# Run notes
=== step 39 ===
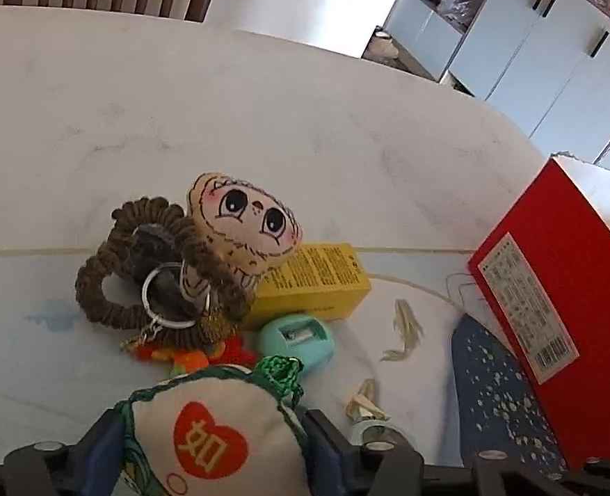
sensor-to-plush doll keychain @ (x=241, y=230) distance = 8.7 inches.
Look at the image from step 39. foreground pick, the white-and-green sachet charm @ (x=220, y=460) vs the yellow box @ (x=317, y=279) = The white-and-green sachet charm.
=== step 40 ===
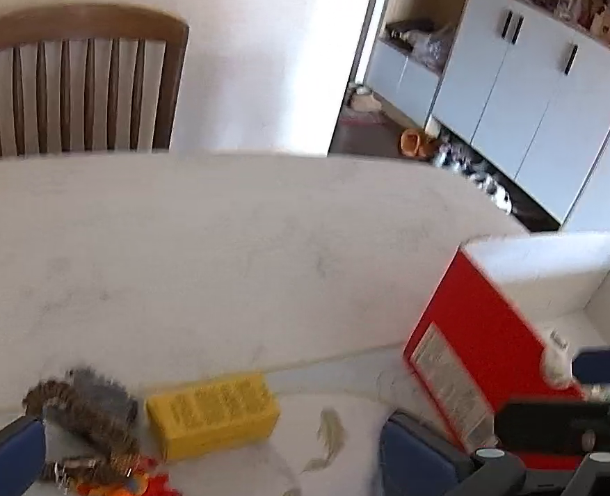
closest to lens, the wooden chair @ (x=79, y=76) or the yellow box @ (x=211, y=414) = The yellow box.
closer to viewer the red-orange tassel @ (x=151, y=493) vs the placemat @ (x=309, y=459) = The red-orange tassel.
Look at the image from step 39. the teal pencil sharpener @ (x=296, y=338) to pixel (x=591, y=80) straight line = 90.4 inches.
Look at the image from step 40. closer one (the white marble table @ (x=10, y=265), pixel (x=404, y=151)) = The white marble table @ (x=10, y=265).
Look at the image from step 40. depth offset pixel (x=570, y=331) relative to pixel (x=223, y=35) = -27.2 inches.
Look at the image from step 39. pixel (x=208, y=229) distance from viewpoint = 8.5 inches.
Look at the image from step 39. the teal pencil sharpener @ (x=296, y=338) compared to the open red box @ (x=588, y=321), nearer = The teal pencil sharpener.
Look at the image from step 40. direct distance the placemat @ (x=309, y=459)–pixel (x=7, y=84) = 39.7 inches.
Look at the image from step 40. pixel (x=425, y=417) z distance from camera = 14.3 inches.
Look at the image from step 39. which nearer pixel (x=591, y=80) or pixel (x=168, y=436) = Pixel (x=168, y=436).
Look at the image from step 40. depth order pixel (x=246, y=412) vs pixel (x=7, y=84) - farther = Pixel (x=7, y=84).
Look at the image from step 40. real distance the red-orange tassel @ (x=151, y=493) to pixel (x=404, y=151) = 104.0 inches.
